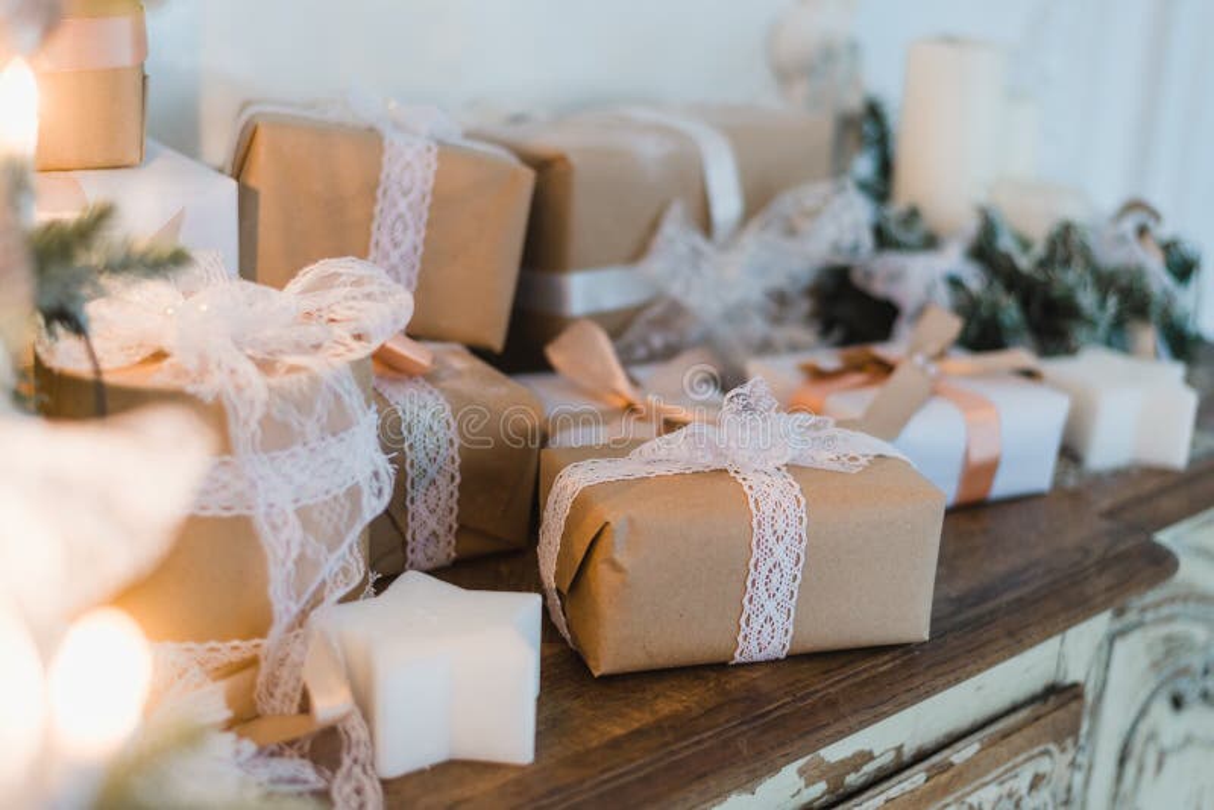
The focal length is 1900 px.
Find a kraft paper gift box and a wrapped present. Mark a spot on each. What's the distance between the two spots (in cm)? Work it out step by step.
Kraft paper gift box: pixel (701, 560), depth ~ 81.2 cm
Wrapped present: pixel (260, 460), depth ~ 74.7 cm
Offset across the image ~ 18.3 cm
Depth offset = 81.2 - 74.7 = 6.5 cm
Total distance = sqrt(offset across the image**2 + depth offset**2) = sqrt(18.3**2 + 6.5**2) = 19.4 cm
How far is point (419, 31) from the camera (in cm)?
113.4
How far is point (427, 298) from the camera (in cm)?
97.1
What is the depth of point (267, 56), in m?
1.070
